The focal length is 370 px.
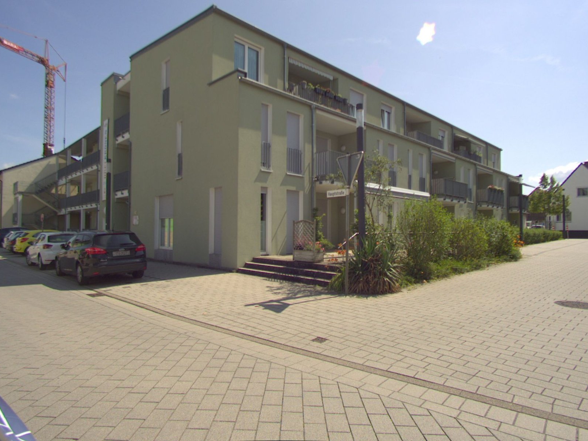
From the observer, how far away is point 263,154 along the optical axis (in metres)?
12.9

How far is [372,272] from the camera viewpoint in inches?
326

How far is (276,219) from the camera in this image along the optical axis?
13.1 metres

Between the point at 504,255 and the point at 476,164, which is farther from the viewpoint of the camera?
the point at 476,164

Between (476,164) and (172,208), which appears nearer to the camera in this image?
(172,208)

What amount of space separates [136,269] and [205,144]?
529cm

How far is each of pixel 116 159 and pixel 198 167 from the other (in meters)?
9.71

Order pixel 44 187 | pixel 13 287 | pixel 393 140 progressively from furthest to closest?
pixel 44 187
pixel 393 140
pixel 13 287

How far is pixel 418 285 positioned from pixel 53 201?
138 feet

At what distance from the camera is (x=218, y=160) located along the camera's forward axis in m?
12.9

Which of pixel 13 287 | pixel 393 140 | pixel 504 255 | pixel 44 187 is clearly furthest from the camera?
pixel 44 187

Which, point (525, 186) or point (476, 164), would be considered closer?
point (476, 164)

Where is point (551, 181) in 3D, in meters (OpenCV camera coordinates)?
(24.72, -3.67, 35.94)

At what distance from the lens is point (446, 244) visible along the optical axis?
10.4 m

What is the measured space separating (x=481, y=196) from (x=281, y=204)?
764 inches

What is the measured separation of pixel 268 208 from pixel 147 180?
23.7 feet

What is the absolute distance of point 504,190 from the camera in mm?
28667

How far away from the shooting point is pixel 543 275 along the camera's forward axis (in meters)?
11.6

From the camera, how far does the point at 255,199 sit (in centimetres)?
1246

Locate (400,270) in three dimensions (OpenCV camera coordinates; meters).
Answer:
(2.45, 1.13, 8.52)

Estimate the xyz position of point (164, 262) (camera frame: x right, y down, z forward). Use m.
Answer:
(-5.46, 1.75, 15.33)

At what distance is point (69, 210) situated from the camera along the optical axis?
3464 centimetres

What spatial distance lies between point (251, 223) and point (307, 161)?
3667mm
